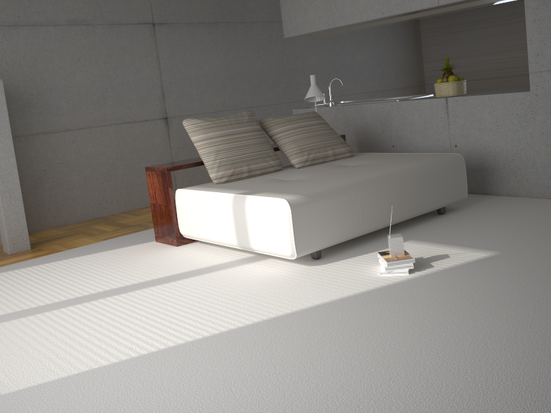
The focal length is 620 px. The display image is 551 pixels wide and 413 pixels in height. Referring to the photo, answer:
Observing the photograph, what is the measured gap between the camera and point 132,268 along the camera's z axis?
505 cm

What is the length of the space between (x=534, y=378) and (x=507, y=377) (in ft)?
0.34

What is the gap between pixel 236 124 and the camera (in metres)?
5.78

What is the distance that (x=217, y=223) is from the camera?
16.6 ft

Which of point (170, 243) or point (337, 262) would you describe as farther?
point (170, 243)

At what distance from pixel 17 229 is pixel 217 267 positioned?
2504 millimetres

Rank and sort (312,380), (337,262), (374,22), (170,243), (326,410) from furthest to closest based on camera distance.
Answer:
(374,22)
(170,243)
(337,262)
(312,380)
(326,410)

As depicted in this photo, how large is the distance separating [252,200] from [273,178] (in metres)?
0.88

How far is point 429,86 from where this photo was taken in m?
11.3

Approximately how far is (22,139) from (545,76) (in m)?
5.53

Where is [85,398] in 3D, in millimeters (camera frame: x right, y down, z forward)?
(-850, 860, 2895)

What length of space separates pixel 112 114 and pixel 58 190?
112 cm

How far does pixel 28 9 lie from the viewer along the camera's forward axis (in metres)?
6.95

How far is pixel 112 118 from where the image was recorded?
25.1 ft

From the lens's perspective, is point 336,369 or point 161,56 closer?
point 336,369

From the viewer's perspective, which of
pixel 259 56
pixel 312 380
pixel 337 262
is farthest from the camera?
pixel 259 56

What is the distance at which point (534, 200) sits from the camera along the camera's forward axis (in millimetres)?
5687

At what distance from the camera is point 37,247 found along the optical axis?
6331mm

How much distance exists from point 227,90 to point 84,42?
2082 mm

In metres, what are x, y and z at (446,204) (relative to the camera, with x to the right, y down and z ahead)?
(1.53, -0.02, 5.46)

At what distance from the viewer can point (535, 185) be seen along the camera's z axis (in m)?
5.76

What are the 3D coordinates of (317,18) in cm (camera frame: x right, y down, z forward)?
(52, -234, 755)
